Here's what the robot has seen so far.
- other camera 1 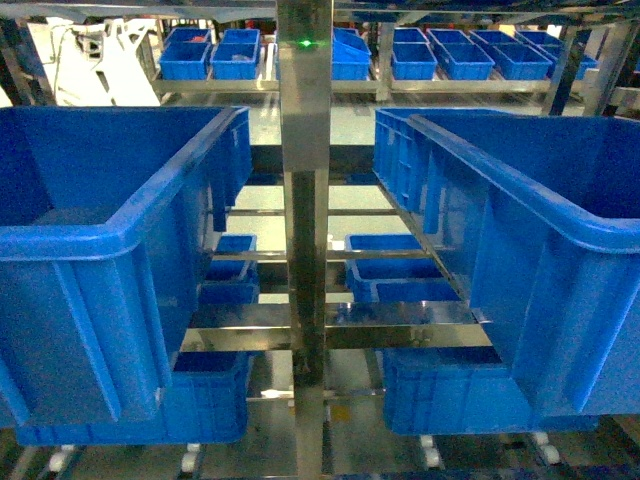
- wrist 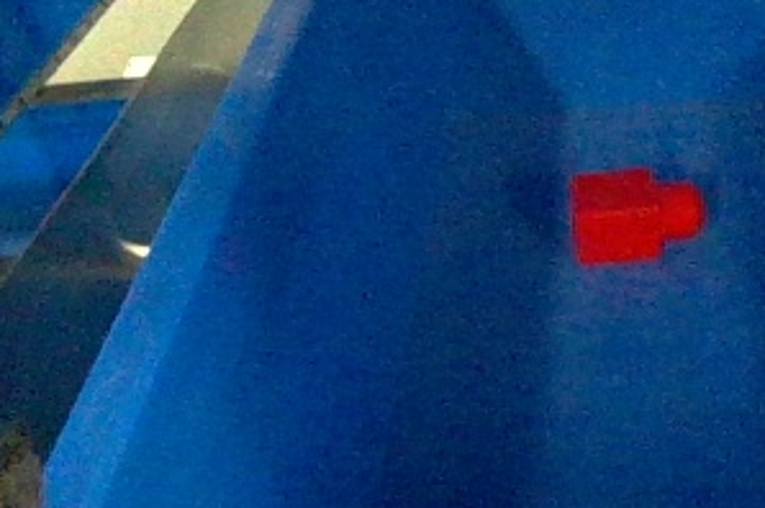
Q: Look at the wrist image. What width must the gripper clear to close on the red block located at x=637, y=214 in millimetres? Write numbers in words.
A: Forty-four millimetres
